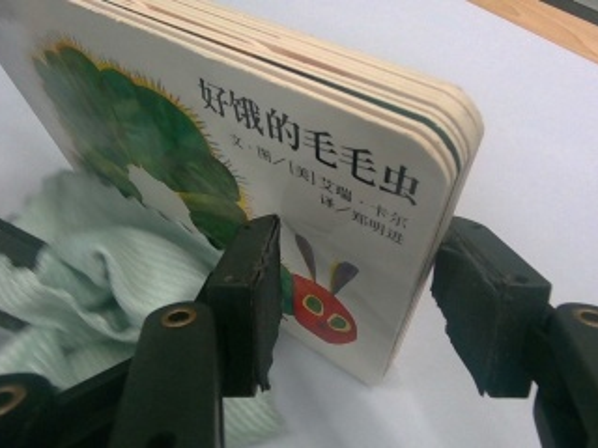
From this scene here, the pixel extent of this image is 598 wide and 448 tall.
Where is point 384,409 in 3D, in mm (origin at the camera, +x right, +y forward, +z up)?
(33, 154, -71)

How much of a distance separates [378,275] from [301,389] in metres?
0.089

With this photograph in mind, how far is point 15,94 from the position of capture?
294 millimetres

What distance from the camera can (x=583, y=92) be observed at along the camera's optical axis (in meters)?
0.267

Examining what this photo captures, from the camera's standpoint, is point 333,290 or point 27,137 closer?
point 333,290

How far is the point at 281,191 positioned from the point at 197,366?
44 mm

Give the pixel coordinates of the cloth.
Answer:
(96, 260)

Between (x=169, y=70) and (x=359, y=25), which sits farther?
(x=359, y=25)

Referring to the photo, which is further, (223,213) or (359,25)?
(359,25)

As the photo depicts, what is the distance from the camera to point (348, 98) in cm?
6.6

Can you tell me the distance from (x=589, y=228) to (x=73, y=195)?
0.870ft

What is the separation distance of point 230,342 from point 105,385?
0.80 inches

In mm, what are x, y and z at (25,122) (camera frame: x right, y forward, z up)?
(-178, 274, 67)

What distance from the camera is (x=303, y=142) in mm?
77

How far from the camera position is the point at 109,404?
0.212 feet

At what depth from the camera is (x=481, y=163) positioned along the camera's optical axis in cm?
23.0

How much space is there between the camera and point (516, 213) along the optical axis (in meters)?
0.206

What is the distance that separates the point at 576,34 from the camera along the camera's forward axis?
1.142 ft
